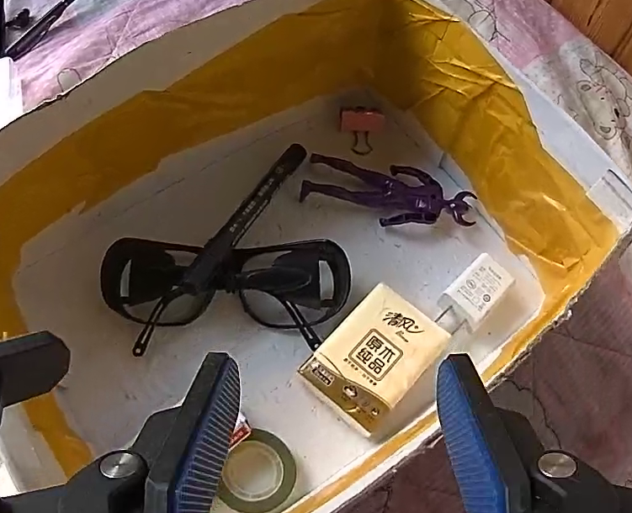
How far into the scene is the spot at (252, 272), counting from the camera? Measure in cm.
29.3
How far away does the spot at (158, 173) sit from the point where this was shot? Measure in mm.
328
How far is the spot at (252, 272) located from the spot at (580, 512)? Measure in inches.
9.6
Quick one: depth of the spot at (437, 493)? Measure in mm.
272
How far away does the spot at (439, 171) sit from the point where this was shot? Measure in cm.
35.3
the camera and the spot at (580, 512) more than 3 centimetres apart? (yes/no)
yes
